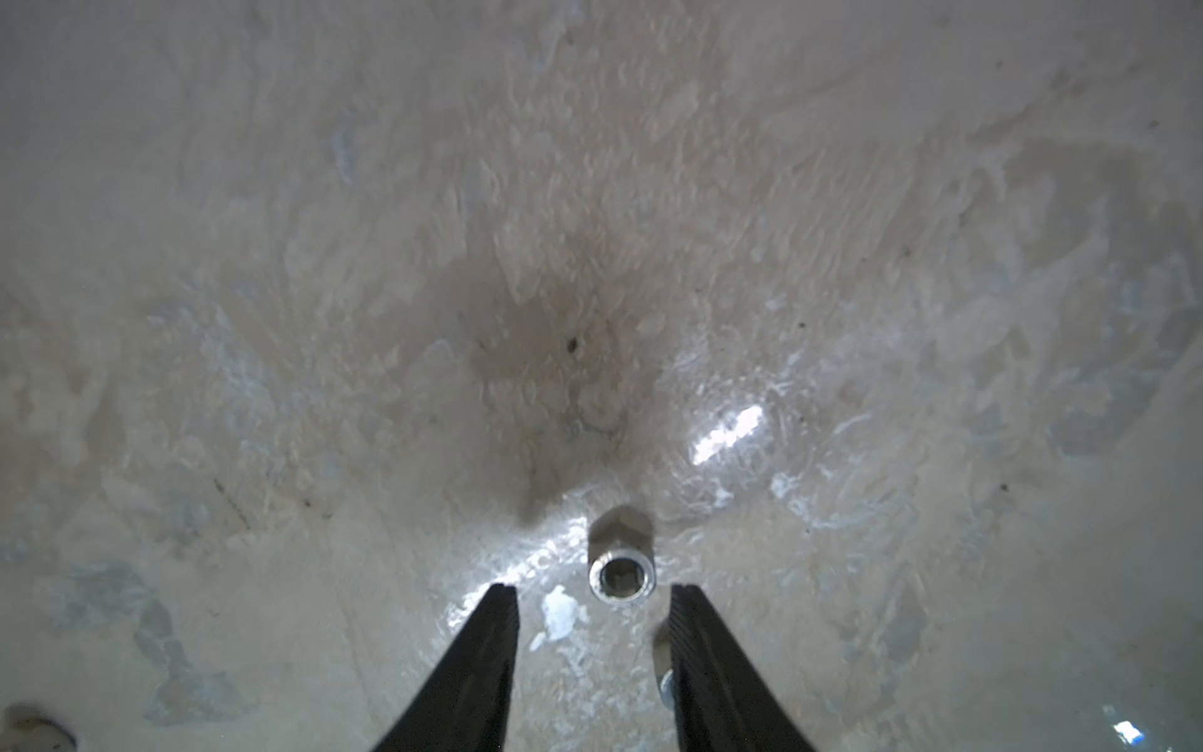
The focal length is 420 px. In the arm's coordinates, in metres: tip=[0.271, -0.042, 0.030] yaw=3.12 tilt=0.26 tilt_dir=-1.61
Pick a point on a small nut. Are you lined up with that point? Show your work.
Small nut: at (623, 575)
Spot straight below the gripper: (596, 570)
Gap right in the picture: about 0.007 m
Gap up in the picture: about -0.002 m
Picture right, in the arm's axes = (cos(yaw), sin(yaw)) = (cos(3.12), sin(3.12)) = (-1.000, 0.022)
Picture up, in the arm's axes = (-sin(yaw), cos(yaw)) = (-0.022, -1.000)
Move = gap right * picture right + gap up * picture up = 0.007 * (-1.000, 0.022) + (-0.002) * (-0.022, -1.000) = (-0.007, 0.002) m
New position = tip + move = (0.271, -0.042) + (-0.007, 0.002) = (0.264, -0.040) m
Distance to move = sqrt((-0.007)^2 + 0.002^2) = 0.007 m
Lined up (within 0.02 m)? 0.007 < 0.02, so yes
